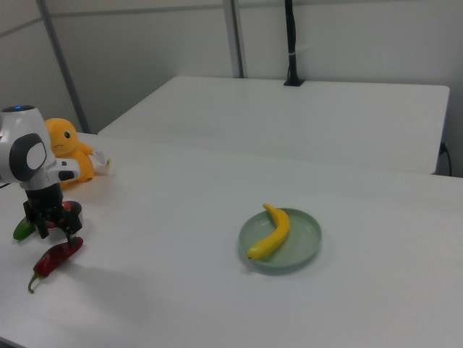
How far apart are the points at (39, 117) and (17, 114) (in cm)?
4.8
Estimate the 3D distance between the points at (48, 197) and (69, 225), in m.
0.080
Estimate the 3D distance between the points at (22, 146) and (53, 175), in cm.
13.4
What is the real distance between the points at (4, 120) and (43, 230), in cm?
32.5
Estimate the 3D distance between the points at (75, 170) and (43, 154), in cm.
9.8
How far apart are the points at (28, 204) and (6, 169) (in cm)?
23.9
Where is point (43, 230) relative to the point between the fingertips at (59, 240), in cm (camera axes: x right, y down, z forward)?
-4.2, -2.3, 0.7
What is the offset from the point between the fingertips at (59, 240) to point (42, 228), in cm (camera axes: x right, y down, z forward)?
-4.4, -2.9, 0.1
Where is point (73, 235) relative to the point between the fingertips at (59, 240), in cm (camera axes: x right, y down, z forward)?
4.6, -1.7, -3.4
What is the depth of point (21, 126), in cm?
88.6
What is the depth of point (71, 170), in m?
0.993
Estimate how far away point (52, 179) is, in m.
0.978
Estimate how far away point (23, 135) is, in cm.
87.9
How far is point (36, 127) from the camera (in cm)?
92.2
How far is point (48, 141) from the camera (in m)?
0.963
